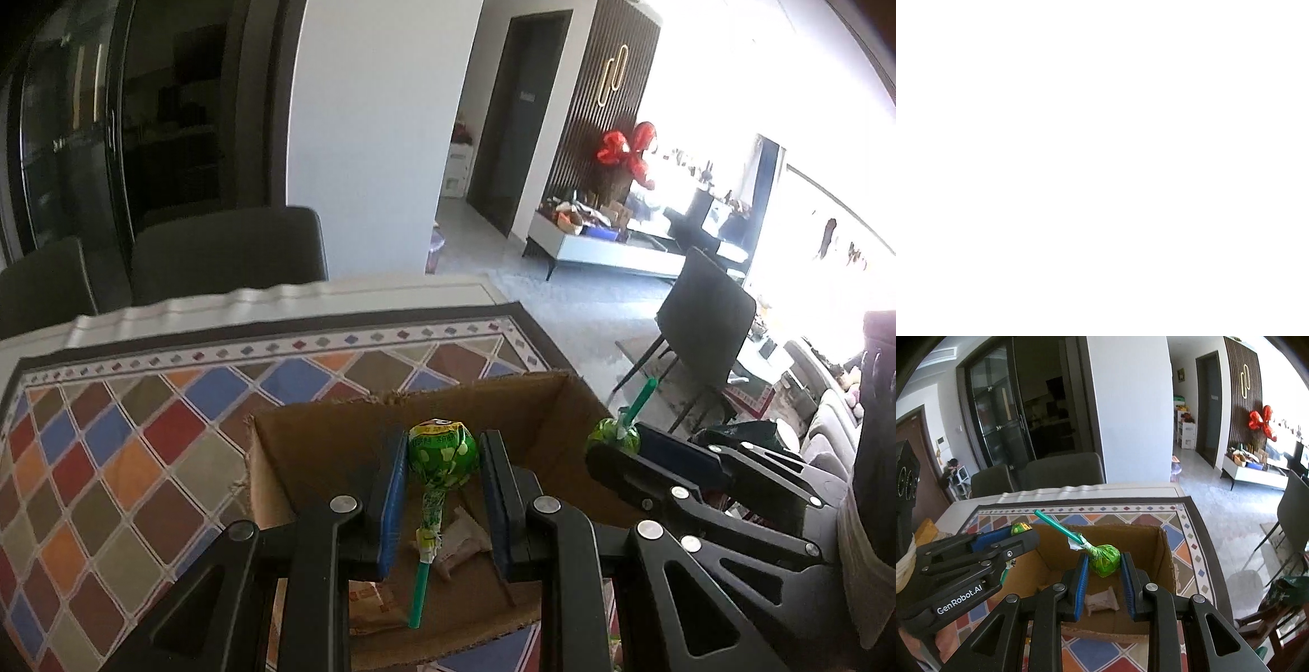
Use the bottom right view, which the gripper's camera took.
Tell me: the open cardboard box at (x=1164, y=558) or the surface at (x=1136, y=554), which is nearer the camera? open cardboard box at (x=1164, y=558)
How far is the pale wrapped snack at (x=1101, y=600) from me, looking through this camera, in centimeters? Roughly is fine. 25
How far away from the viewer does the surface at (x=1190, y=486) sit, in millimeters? 1846
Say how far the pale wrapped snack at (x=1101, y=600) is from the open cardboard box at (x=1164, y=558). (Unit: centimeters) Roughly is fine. 14
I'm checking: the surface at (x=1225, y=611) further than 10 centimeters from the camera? Yep.
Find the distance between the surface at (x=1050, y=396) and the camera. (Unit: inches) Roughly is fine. 101
